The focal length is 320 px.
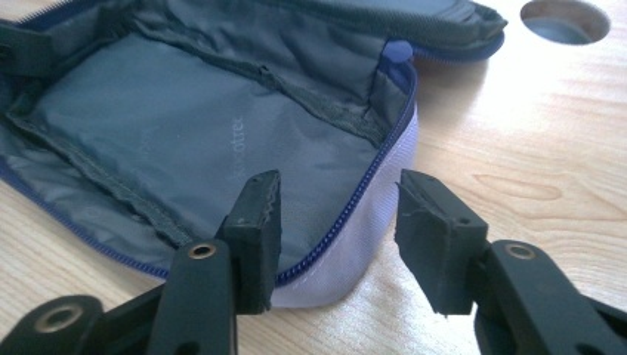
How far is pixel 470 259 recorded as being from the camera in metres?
0.07

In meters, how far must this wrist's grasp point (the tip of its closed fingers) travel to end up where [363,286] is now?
0.04

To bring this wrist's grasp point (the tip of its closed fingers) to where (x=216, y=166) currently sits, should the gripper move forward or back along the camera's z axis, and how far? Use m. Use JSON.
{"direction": "forward", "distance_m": 0.041}

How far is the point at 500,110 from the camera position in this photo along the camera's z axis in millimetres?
166

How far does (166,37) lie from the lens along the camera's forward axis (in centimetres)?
20.7

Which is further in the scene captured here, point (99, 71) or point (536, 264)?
point (99, 71)

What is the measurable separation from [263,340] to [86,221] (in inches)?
3.48

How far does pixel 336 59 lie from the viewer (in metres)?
0.17

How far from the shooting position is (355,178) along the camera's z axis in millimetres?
136

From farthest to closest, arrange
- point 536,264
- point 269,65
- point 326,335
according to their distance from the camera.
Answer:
point 269,65 > point 326,335 > point 536,264

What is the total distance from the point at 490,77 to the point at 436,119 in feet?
0.14

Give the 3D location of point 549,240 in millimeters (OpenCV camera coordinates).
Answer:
(97, 26, 130)

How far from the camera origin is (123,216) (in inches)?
5.43

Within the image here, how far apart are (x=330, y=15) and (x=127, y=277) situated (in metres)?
0.15

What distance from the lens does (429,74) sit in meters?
0.18

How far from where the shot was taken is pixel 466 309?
0.244 feet

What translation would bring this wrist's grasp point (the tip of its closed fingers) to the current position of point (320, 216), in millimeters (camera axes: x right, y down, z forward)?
(-6, 9, 12)

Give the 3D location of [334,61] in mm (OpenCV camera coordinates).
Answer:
(11, -60, 167)

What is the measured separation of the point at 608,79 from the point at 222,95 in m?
0.21

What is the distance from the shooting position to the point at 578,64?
0.18 metres

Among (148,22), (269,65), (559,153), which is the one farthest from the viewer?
(148,22)

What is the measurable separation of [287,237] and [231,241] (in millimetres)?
49

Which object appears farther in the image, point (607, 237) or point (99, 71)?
point (99, 71)

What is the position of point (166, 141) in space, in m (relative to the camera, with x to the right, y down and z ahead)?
(-0.077, -0.019, 0.168)

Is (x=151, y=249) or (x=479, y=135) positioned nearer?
(x=151, y=249)

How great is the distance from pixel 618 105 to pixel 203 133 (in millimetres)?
212

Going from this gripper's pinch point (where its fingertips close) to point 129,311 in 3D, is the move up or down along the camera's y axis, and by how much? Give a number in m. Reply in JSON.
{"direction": "down", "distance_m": 0.018}
